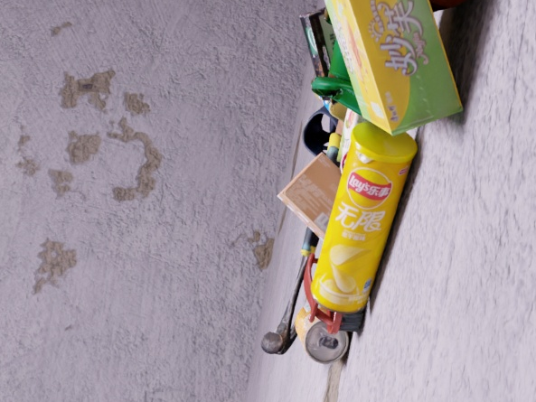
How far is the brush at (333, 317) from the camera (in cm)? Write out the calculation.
Opposite edges: (302, 269), (362, 333)
Real size across the view ≈ 10.6 cm
Size in pixels = sqrt((362 - 302)^2 + (333 - 269)^2) = 88 px
Focal length ≈ 830 px
Depth = focal length * real size / size in pixels = 830 * 10.6 / 88 = 100.0 cm
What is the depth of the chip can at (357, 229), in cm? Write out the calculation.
Opposite edges: (386, 132), (334, 312)
Real size across the view ≈ 20.4 cm
Size in pixels = sqrt((386 - 334)^2 + (312 - 132)^2) = 187 px
Depth = focal length * real size / size in pixels = 830 * 20.4 / 187 = 90.5 cm
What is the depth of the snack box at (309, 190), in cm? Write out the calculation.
Opposite edges: (339, 167), (294, 213)
Real size across the view ≈ 8.5 cm
Size in pixels = sqrt((339 - 294)^2 + (213 - 167)^2) = 64 px
Depth = focal length * real size / size in pixels = 830 * 8.5 / 64 = 110.2 cm
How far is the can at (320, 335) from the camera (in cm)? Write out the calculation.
Opposite edges: (293, 322), (346, 353)
Real size across the view ≈ 7.9 cm
Size in pixels = sqrt((346 - 293)^2 + (353 - 322)^2) = 61 px
Depth = focal length * real size / size in pixels = 830 * 7.9 / 61 = 107.5 cm
